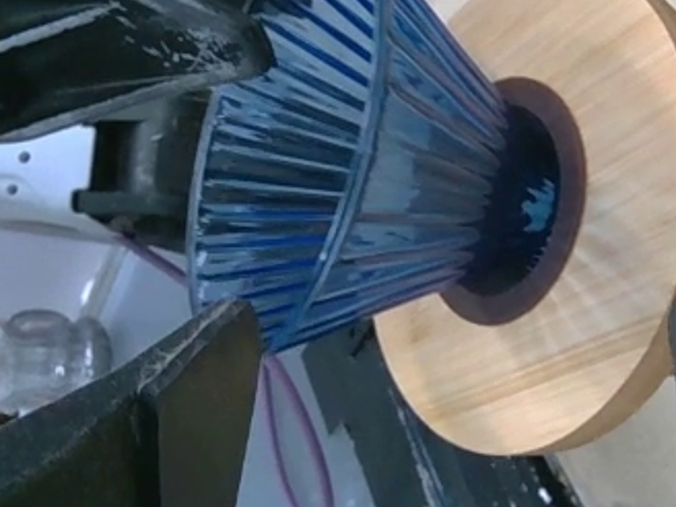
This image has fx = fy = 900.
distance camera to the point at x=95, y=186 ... 491 mm.
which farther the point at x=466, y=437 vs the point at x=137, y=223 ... The point at x=137, y=223.
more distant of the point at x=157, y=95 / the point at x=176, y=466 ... The point at x=157, y=95.
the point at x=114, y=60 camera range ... 213 mm.
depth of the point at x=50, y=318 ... 911 mm.
